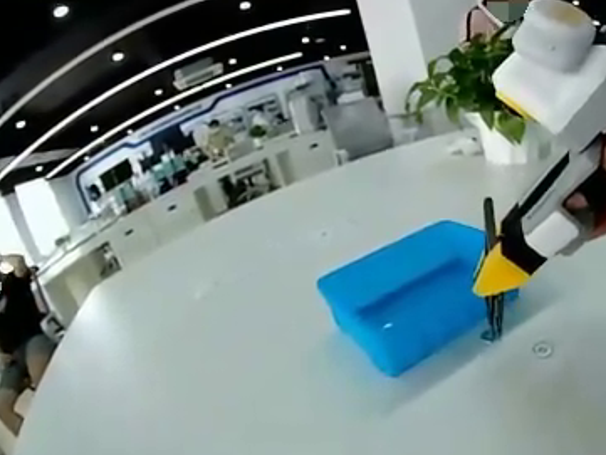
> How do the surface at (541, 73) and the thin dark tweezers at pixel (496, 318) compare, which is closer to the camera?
The surface at (541, 73)
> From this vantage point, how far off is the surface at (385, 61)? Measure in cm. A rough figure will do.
314 cm
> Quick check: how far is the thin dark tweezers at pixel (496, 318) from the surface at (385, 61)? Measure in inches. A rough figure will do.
134 in
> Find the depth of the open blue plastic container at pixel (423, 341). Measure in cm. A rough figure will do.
26 cm
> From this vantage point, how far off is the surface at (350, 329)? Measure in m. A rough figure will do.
0.31 m
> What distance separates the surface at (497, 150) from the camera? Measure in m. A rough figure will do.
0.71 m
